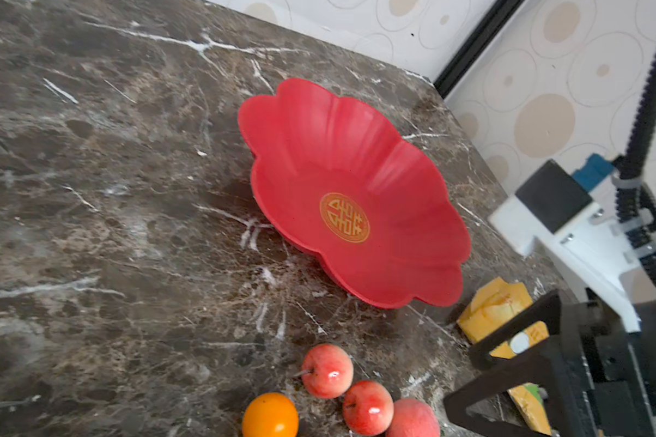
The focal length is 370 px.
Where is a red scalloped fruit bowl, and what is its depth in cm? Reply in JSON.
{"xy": [351, 193], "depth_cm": 40.9}
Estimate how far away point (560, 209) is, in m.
0.192
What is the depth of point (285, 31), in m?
0.521
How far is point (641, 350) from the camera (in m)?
0.186
